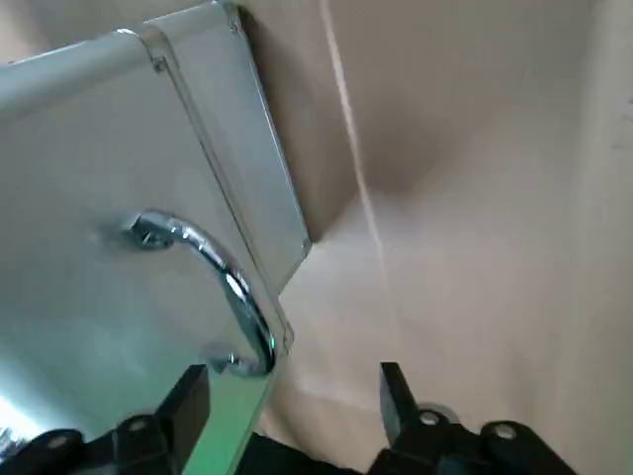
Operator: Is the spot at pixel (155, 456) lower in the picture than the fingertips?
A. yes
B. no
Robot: A. yes
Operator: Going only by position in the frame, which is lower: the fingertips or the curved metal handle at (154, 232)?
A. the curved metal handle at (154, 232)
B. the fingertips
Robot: B. the fingertips
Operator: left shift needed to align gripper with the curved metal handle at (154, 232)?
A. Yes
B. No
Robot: A. Yes
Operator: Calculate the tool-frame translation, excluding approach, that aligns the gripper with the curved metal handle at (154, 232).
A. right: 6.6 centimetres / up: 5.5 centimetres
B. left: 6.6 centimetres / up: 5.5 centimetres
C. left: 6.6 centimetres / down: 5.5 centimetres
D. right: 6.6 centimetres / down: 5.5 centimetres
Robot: B. left: 6.6 centimetres / up: 5.5 centimetres
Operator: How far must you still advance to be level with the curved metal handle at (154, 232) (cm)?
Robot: 2.6 centimetres
